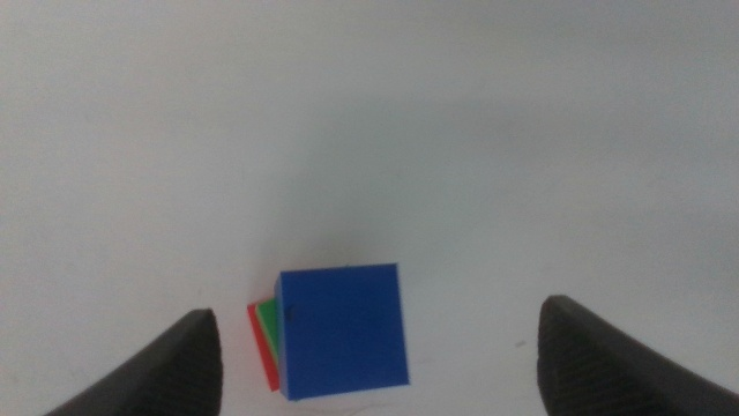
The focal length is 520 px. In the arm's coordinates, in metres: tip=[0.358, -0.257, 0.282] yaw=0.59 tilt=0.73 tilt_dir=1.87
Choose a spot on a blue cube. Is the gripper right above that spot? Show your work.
Blue cube: at (344, 329)
Going straight down, the gripper lands at: (326, 356)
Gap right in the picture ≈ 0.007 m
Gap up in the picture ≈ 0.011 m
Picture right, in the arm's axes = (cos(yaw), sin(yaw)) = (cos(0.59), sin(0.59)) = (0.831, 0.556)
Picture up, in the arm's axes = (-sin(yaw), cos(yaw)) = (-0.556, 0.831)
Move = gap right · picture right + gap up · picture up = 0.007 · (0.831, 0.556) + 0.011 · (-0.556, 0.831) = (0.000, 0.013) m
New position = tip + move = (0.358, -0.257) + (0.000, 0.013) = (0.358, -0.244) m
Distance to move = √(0.000² + 0.013²) = 0.013 m
Lined up (within 0.02 m)? 0.013 < 0.02, so yes
